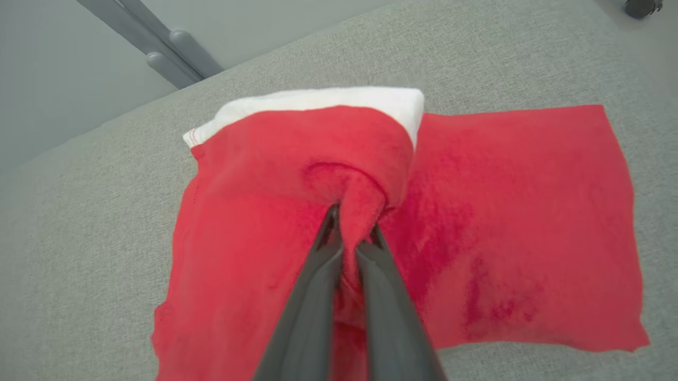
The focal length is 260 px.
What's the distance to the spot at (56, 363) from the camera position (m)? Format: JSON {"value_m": 0.181}
